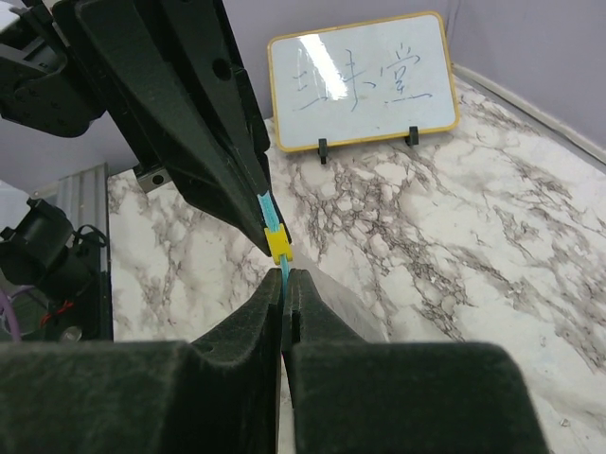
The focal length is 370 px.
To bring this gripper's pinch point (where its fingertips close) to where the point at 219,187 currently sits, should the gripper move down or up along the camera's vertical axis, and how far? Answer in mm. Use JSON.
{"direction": "up", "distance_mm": 36}

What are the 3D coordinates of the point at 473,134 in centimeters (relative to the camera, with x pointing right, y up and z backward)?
(28.1, 15.6, -61.6)

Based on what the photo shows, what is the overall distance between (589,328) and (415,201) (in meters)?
0.253

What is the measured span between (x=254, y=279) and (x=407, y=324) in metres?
0.204

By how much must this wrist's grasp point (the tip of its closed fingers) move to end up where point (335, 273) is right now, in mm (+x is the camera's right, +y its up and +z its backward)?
(47, -40, -336)

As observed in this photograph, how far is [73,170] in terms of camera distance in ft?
2.353

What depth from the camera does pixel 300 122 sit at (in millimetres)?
625

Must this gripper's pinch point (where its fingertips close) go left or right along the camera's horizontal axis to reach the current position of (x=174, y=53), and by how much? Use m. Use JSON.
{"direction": "left", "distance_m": 0.049}

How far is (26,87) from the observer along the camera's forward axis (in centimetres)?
24.0

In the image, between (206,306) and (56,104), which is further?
(206,306)

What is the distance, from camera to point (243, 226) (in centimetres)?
17.6

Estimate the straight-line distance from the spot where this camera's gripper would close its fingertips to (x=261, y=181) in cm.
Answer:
4.2

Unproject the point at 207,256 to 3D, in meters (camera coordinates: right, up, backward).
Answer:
(-0.140, -0.040, -0.539)

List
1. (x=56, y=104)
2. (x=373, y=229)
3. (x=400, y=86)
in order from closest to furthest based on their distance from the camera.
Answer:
(x=56, y=104) < (x=373, y=229) < (x=400, y=86)

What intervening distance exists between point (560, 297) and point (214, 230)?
0.459m

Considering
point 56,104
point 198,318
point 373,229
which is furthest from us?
point 373,229

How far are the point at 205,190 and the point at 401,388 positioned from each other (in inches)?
7.11

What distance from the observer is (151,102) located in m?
0.154

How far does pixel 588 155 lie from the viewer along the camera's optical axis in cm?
54.9

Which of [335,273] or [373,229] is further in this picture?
[373,229]

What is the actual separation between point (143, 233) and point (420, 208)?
0.429 m

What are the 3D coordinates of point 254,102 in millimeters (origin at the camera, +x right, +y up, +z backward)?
(-29, 71, -210)

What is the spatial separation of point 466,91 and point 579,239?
14.40 inches

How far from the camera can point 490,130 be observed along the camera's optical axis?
616 millimetres

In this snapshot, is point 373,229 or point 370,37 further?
point 370,37

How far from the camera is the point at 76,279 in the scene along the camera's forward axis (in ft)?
1.654

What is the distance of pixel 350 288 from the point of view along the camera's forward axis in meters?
0.468
